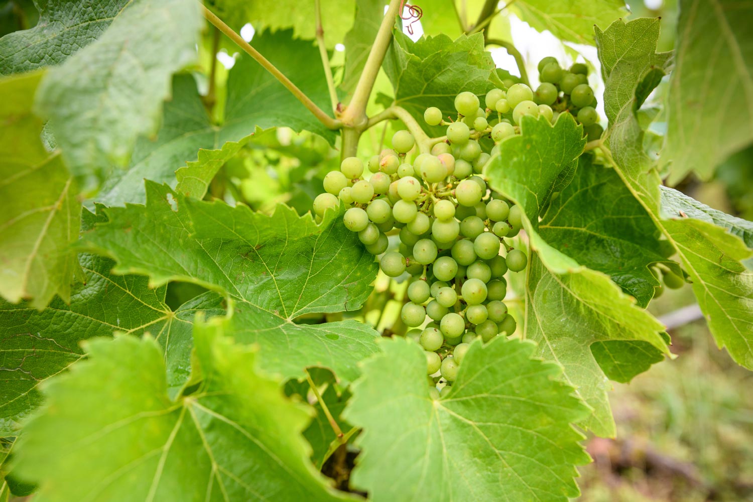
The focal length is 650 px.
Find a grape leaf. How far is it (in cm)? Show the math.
Location: (565, 274)
Edge pixels: (524, 118), (612, 434)
Apparent size = sqrt((612 - 524)^2 + (434 - 118)^2) = 328 px
Real size ≈ 14.6 cm
Depth = focal length * real size / apparent size = 650 * 14.6 / 328 = 28.9 cm
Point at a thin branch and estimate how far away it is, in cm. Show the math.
Location: (272, 70)
Edge pixels: (201, 7), (340, 127)
Apparent size = sqrt((340 - 201)^2 + (127 - 7)^2) = 184 px
Real size ≈ 9.3 cm
Depth = focal length * real size / apparent size = 650 * 9.3 / 184 = 32.9 cm
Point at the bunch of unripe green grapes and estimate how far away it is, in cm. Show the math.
Location: (438, 230)
Edge pixels: (427, 111), (447, 390)
Apparent size = sqrt((447 - 427)^2 + (390 - 111)^2) = 280 px
Real size ≈ 13.2 cm
Depth = focal length * real size / apparent size = 650 * 13.2 / 280 = 30.6 cm
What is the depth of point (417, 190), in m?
0.291
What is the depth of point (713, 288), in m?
0.298
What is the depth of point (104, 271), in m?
0.307
